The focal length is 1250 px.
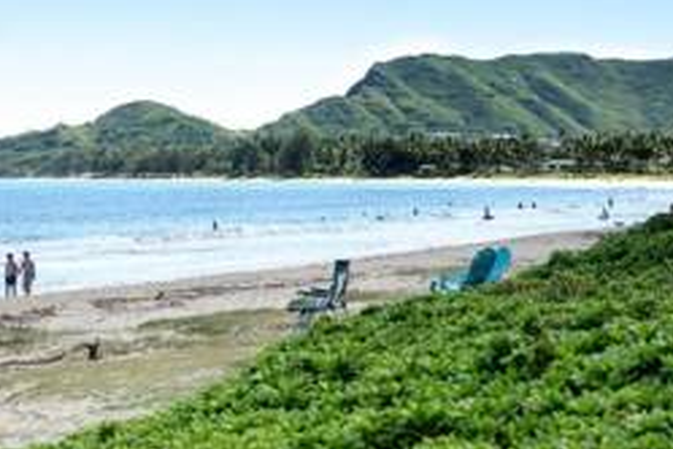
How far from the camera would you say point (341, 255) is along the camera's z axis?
62.8 meters

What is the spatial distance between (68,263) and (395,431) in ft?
190

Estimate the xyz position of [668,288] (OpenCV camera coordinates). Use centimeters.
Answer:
(369, 71, 1380)

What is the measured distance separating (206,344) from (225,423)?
1530 cm

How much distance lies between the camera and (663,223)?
812 inches

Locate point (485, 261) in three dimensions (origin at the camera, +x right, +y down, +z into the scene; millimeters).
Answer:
(2941, 724, 24659)

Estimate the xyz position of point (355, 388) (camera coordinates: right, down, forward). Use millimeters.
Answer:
(170, 1452, 11119)

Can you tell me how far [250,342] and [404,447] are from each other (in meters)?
16.3

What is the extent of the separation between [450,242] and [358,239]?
8.68 metres

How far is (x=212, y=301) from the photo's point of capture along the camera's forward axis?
3906cm

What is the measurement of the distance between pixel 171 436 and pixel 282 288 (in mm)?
32130

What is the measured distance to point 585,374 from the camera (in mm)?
10207

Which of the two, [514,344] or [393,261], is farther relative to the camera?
[393,261]

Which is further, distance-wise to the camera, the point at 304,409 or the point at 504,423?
the point at 304,409

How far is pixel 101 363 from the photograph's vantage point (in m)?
24.0

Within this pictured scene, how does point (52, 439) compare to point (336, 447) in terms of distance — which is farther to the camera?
point (52, 439)

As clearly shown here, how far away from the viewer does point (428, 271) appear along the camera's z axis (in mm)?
47332

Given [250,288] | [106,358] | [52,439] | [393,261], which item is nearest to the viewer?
[52,439]

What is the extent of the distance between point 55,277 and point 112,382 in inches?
1464

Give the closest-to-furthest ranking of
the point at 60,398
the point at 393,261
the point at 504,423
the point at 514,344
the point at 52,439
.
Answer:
the point at 504,423 → the point at 514,344 → the point at 52,439 → the point at 60,398 → the point at 393,261

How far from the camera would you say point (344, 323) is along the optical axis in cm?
1466

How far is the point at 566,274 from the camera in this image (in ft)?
53.6

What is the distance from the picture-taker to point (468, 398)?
33.2 ft
